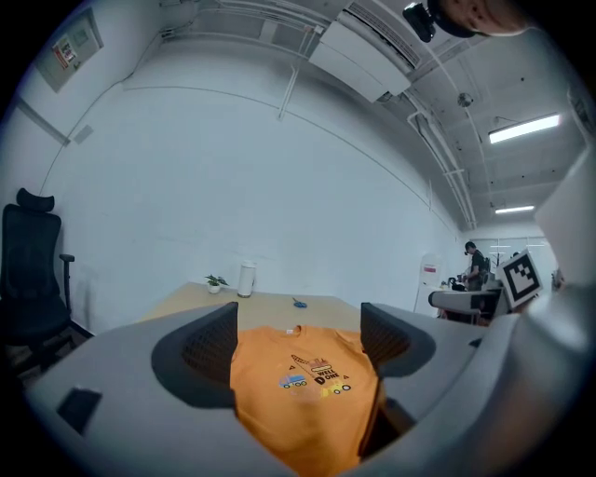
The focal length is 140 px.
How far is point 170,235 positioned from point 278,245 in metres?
0.645

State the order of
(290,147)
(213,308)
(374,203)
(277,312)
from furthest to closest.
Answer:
(374,203), (290,147), (277,312), (213,308)

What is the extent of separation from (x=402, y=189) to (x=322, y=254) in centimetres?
146.0

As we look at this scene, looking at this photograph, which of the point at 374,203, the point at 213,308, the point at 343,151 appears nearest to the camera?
the point at 213,308

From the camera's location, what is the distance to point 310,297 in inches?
35.34

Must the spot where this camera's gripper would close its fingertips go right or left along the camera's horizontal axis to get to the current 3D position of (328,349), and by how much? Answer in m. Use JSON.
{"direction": "right", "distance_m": 0.076}

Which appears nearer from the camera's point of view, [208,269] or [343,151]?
[208,269]

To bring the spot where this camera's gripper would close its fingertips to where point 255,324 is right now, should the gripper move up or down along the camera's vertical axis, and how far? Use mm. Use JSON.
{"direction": "down", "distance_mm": 253}

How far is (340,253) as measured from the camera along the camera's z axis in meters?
1.065

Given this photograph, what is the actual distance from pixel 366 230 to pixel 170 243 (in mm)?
1436

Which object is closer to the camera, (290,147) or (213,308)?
(213,308)

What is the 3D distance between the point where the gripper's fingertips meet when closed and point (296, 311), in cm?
60.6

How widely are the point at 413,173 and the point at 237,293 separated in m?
2.665

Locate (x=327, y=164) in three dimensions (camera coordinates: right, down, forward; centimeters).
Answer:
(21.8, -59.5, 105.1)

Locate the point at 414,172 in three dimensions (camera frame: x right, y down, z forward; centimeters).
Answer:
(180.1, -102.8, 173.9)

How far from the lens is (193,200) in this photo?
26.91 inches

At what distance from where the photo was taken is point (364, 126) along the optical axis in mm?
1307

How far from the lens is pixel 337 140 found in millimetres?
1113

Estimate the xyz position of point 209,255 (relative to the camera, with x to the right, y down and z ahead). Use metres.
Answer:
(-0.514, 0.100, 0.712)

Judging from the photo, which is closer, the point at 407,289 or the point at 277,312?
the point at 277,312

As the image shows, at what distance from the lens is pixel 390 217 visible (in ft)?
4.478

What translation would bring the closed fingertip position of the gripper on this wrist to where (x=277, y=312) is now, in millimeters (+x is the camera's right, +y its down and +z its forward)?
(-112, 280, 473)

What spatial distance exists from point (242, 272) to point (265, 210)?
1.312 feet

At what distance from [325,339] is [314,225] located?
0.716 meters

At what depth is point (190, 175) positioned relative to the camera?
0.674m

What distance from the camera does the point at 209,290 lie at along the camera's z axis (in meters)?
0.600

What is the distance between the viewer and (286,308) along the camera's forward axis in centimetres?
64.5
